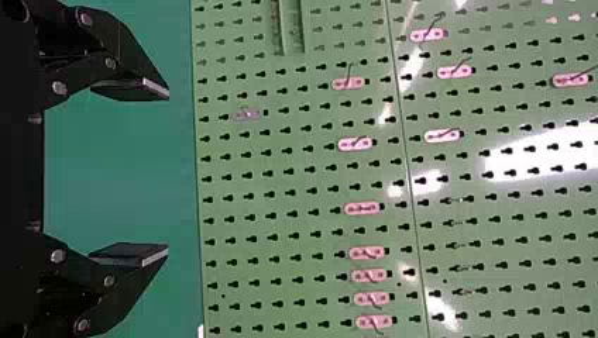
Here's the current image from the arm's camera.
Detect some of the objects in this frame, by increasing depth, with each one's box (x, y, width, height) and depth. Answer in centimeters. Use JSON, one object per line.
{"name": "pink pegboard hook", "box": [355, 314, 38, 16], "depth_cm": 65.2}
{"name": "pink pegboard hook", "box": [354, 292, 37, 15], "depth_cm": 65.6}
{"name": "pink pegboard hook", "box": [351, 269, 37, 14], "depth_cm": 66.3}
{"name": "pink pegboard hook", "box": [348, 246, 37, 15], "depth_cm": 67.0}
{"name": "pink pegboard hook", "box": [553, 73, 37, 16], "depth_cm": 67.9}
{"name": "pink pegboard hook", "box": [344, 201, 37, 14], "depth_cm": 68.0}
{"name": "pink pegboard hook", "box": [425, 128, 39, 16], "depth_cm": 68.7}
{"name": "green perforated pegboard", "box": [192, 0, 406, 338], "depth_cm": 69.1}
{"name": "pink pegboard hook", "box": [338, 137, 36, 15], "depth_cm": 70.1}
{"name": "pink pegboard hook", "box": [437, 65, 37, 14], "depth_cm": 70.1}
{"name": "pink pegboard hook", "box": [410, 28, 37, 14], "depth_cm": 71.6}
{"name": "pink pegboard hook", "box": [331, 76, 34, 14], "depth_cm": 72.1}

